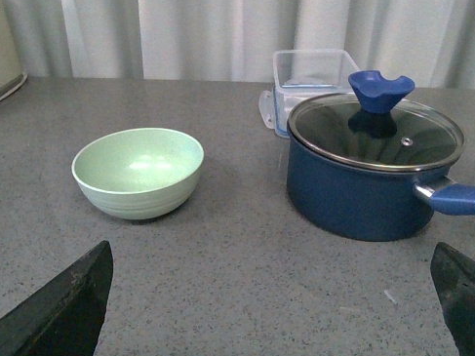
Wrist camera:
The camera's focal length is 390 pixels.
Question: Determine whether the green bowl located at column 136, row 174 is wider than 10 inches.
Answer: No

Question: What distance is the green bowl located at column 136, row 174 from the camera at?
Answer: 459 millimetres, roughly.

